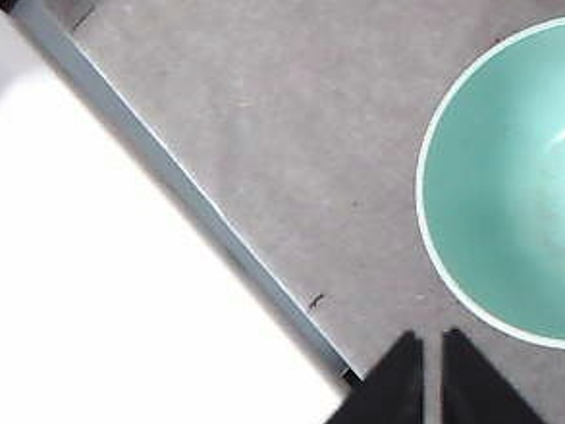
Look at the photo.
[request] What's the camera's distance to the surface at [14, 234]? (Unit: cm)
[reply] 48.1 cm
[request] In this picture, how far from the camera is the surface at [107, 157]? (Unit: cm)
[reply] 46.6 cm
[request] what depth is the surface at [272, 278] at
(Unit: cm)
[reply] 40.0 cm
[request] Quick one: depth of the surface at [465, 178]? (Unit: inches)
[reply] 12.8 in
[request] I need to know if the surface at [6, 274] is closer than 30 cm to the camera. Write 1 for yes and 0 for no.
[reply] 0
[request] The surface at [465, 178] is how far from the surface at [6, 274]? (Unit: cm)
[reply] 26.0 cm
